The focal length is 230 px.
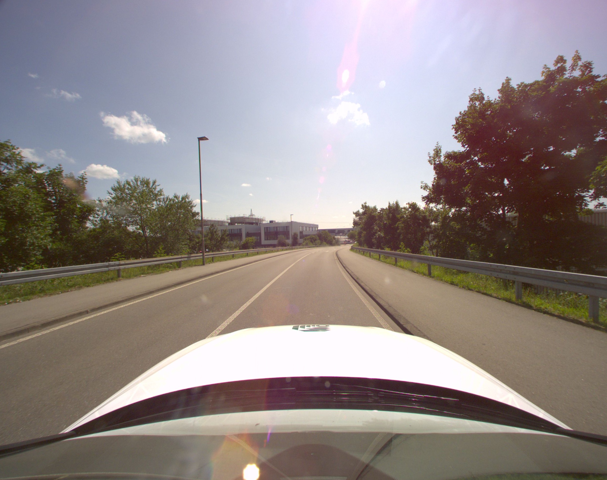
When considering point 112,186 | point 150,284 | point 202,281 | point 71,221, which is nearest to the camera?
point 150,284

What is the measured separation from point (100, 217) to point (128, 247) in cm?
265

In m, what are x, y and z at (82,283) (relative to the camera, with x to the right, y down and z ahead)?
(-7.53, 1.48, 7.59)

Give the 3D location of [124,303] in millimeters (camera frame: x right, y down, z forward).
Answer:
(-4695, 1642, 5832)

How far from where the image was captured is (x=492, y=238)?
11753mm

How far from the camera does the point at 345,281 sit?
866cm

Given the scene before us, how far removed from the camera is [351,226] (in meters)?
52.1

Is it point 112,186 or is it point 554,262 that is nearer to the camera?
point 554,262

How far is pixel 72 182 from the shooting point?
12.0 metres

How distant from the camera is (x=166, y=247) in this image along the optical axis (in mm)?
14390

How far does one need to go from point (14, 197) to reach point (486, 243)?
60.8ft

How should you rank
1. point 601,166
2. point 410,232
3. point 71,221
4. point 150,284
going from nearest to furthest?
point 601,166, point 150,284, point 71,221, point 410,232

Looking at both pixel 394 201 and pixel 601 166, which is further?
pixel 394 201

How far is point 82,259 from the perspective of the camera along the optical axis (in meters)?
12.7

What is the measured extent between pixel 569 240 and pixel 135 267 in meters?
18.4

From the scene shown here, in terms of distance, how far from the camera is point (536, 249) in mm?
9564

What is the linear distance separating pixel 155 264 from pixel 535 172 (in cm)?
1919

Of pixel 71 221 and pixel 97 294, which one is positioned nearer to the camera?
pixel 97 294

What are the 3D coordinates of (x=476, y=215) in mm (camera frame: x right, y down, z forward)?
(9265, -1252, 12469)

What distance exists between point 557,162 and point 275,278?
1348cm

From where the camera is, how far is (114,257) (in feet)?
43.3

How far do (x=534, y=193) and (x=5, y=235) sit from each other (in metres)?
20.1

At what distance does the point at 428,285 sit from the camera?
6.80m
